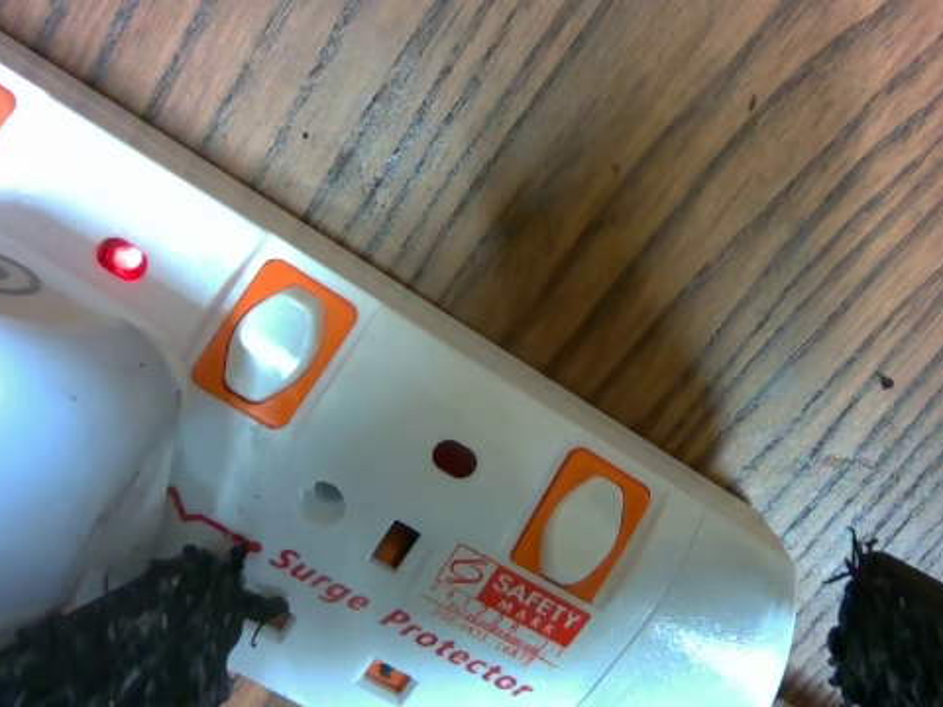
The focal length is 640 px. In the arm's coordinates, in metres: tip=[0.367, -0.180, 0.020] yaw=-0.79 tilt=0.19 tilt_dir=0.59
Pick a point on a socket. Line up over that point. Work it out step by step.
Socket: pixel (429, 489)
Where the gripper would land: (540, 559)
Offset right in the picture ≈ -0.018 m
Offset up in the picture ≈ 0.012 m
Picture right, in the arm's axes = (cos(yaw), sin(yaw)) = (cos(-0.79), sin(-0.79)) = (0.704, -0.710)
Picture up, in the arm's axes = (-sin(yaw), cos(yaw)) = (0.710, 0.704)
Move = offset right · picture right + offset up · picture up = -0.018 · (0.704, -0.710) + 0.012 · (0.710, 0.704) = (-0.004, 0.021) m
Target = tip + move = (0.367, -0.180) + (-0.004, 0.021) = (0.363, -0.159) m
Distance to move = √((-0.004)² + 0.021²) = 0.021 m
Lined up already (within 0.02 m)? 0.021 ≥ 0.02, so no
